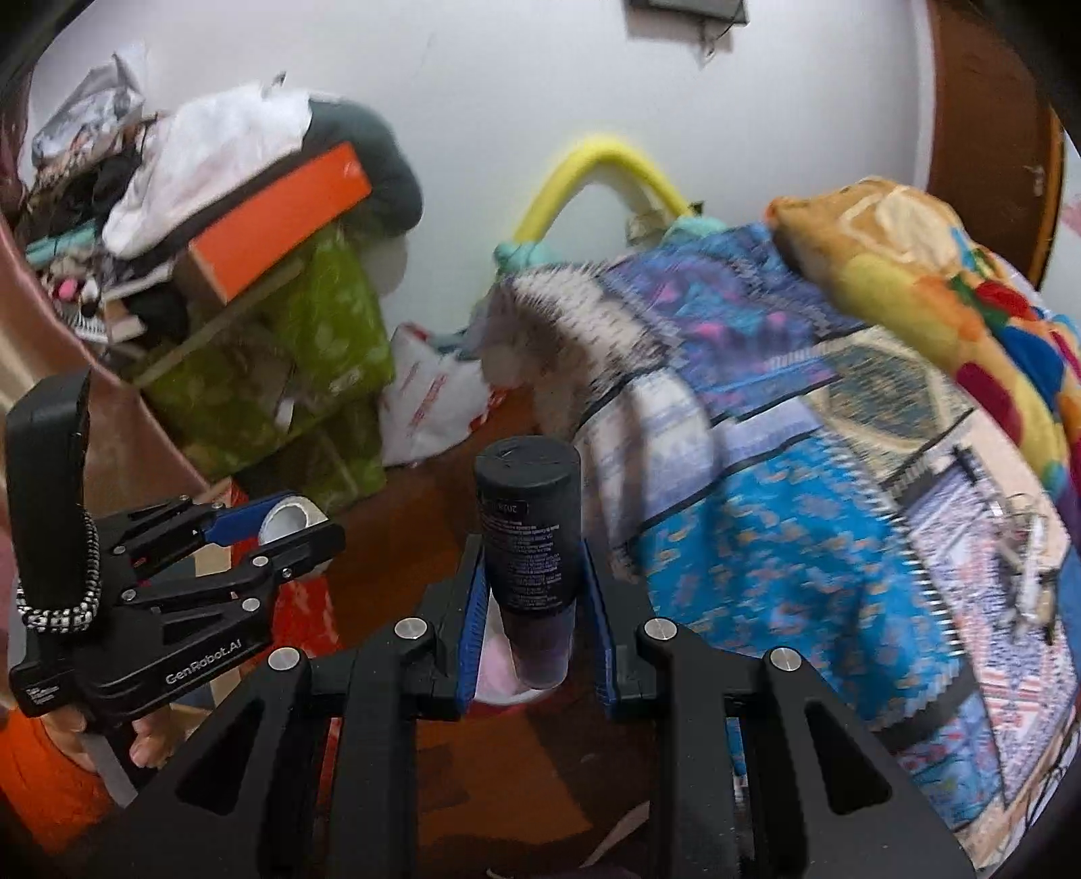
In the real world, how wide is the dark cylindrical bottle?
2.5 centimeters
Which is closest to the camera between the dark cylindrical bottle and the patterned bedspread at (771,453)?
The dark cylindrical bottle
